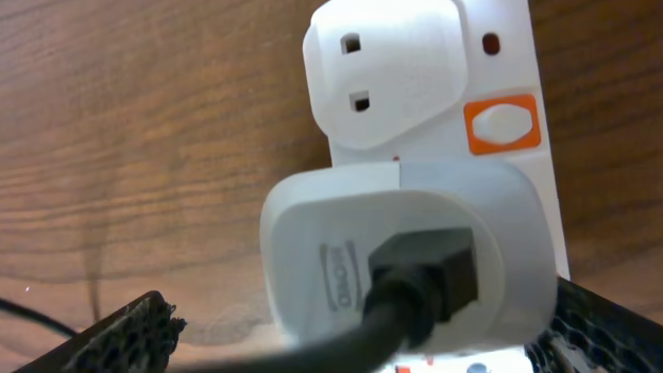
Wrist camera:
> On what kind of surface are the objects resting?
The objects are resting on a brown surface with a wood-grain appearance.
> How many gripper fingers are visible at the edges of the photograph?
Two gripper fingers.
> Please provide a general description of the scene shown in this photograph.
A white power strip lies on a brown surface with a visible wood grain, and a white adapter with a black connector and cable attached is plugged into it. Above the adapter is a rounded white socket section, beside which is a white button in an orange surround. Dark, textured gripper fingers are partly visible near the lower edges of the view.
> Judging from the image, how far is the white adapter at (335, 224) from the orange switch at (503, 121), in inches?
roughly 2.3 in
